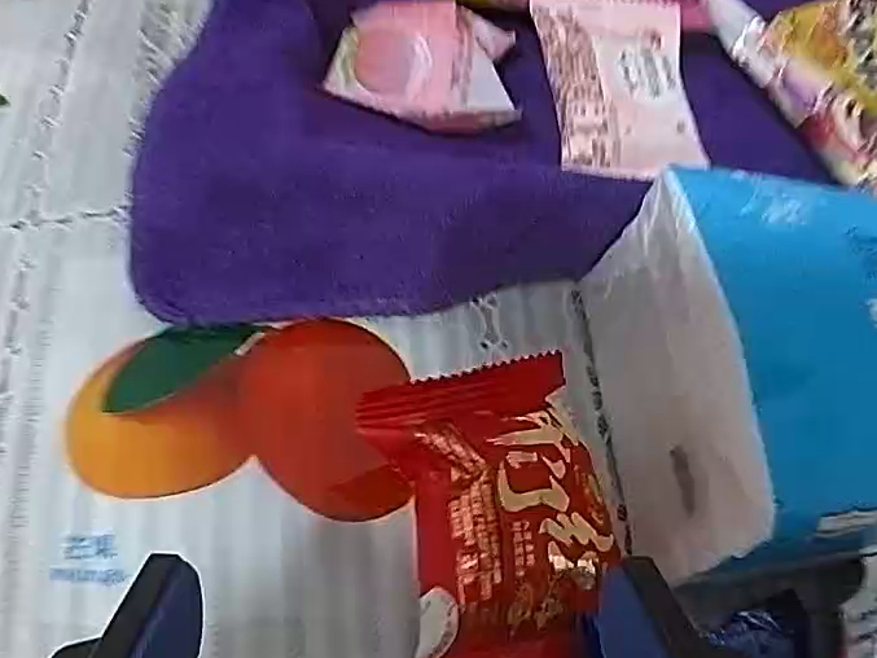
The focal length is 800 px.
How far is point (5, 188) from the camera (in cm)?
20.3
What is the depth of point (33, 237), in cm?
19.6
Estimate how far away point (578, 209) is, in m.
0.189
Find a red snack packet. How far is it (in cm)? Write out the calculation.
Position in the image: (512, 517)
Edges: (416, 547), (605, 505)
Size in pixels = √((605 − 416)² + (547 − 505)²) = 194 px
True size ≈ 4.1 cm
Distance = focal length × true size ÷ size in pixels = 800 × 4.1 ÷ 194 = 16.9 cm
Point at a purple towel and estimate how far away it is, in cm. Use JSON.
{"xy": [281, 201], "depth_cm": 17.8}
